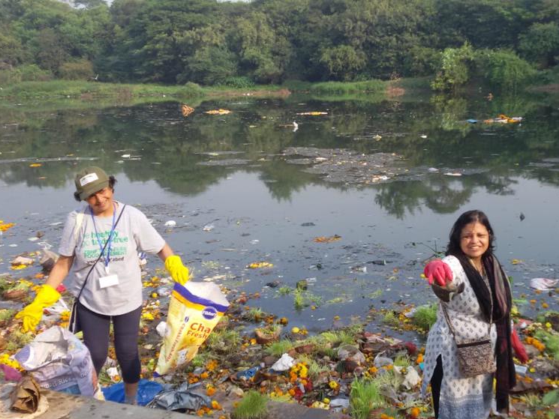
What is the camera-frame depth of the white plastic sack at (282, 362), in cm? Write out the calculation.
Opposite edges: (289, 354), (274, 371)
Real size parallel to the image plane ≈ 14.8 cm
Size in pixels = sqrt((289 - 274)^2 + (371 - 354)^2) = 23 px
Focal length ≈ 620 px
Distance = focal length * real size / size in pixels = 620 * 14.8 / 23 = 399.0 cm
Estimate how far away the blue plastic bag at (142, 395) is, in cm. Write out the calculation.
Opposite edges: (104, 398), (164, 388)
Real size parallel to the image plane ≈ 36.3 cm
Size in pixels = sqrt((164 - 104)^2 + (398 - 388)^2) = 61 px
Distance = focal length * real size / size in pixels = 620 * 36.3 / 61 = 369.0 cm
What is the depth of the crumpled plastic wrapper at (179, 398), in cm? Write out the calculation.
Opposite edges: (148, 403), (209, 403)
Real size parallel to the image plane ≈ 33.1 cm
Size in pixels = 209 - 148 = 61 px
Distance = focal length * real size / size in pixels = 620 * 33.1 / 61 = 336.4 cm
